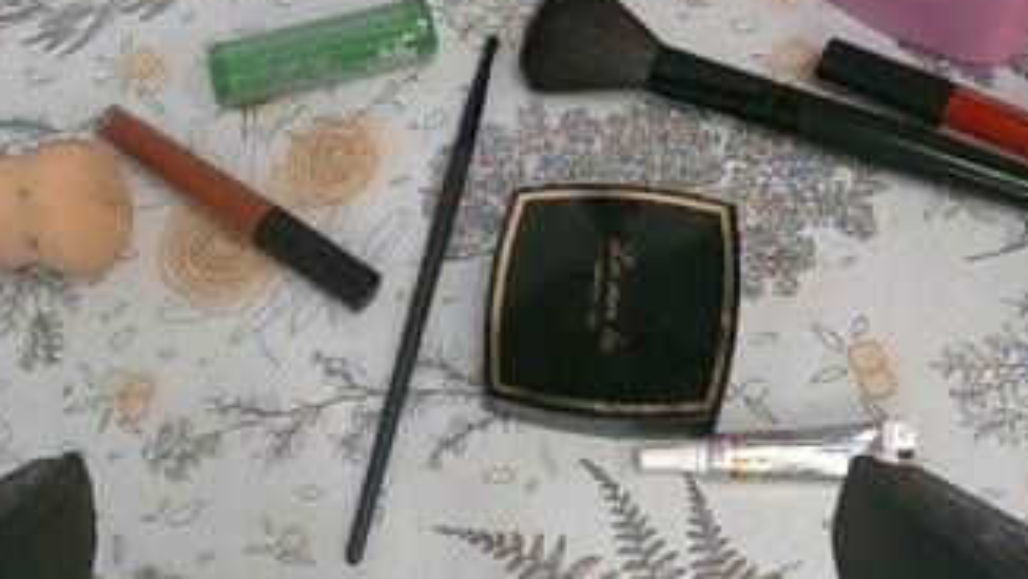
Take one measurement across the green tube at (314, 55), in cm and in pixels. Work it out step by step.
Physical span ≈ 6.7 cm
Endpoints: (214, 78), (433, 29)
Span in pixels = √((433 − 214)² + (78 − 29)²) = 224 px
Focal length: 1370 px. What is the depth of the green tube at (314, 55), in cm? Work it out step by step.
Distance from the camera = focal length × physical span / span in pixels = 1370 × 6.7 / 224 = 41.0 cm
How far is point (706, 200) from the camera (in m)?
0.370
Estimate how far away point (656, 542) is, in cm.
35.8
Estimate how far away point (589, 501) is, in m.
0.364
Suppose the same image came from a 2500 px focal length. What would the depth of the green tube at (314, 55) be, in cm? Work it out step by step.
Distance from the camera = focal length × physical span / span in pixels = 2500 × 6.7 / 224 = 74.8 cm
